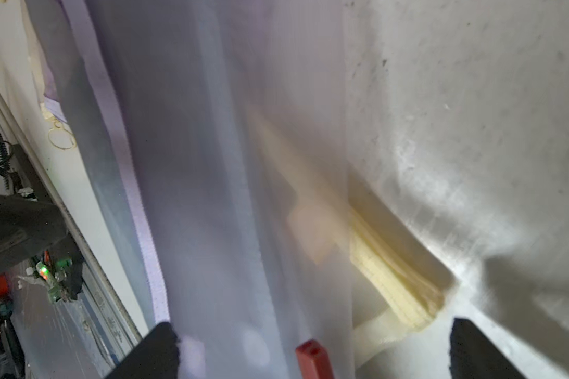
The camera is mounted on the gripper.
To bring the jaws onto the red plug at pixel (x=311, y=356) vertically in the wrist view, the gripper should travel 27 millimetres down.
Along the camera's viewing axis, the red plug at pixel (x=311, y=356) is 120 millimetres out.
